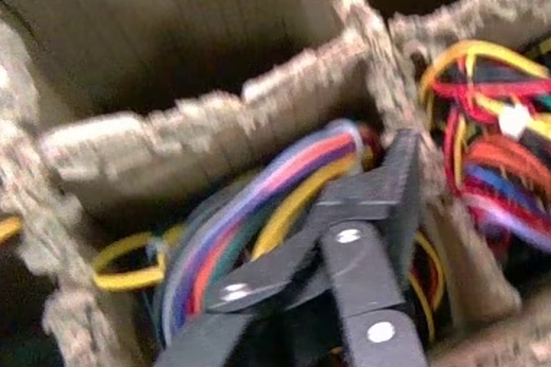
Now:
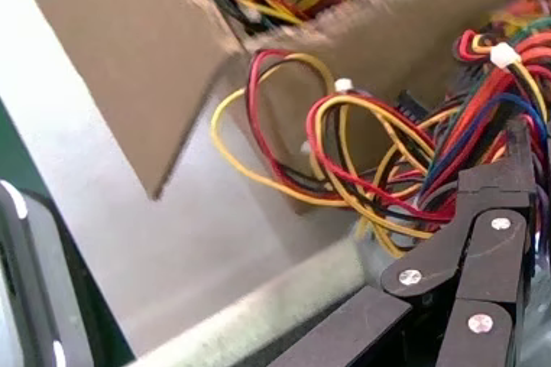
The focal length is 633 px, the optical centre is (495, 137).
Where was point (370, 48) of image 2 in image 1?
out of view
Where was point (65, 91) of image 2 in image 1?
out of view
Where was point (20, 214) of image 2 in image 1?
out of view
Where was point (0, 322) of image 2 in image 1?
out of view
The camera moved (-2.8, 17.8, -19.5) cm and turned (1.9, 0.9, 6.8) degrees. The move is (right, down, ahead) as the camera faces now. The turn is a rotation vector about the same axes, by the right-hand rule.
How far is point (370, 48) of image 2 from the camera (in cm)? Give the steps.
In image 1: out of view, so can't triangulate
Depth by eye ≈ 30.6 cm
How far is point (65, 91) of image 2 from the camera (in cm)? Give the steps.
In image 1: out of view, so can't triangulate
Depth by eye ≈ 51.3 cm
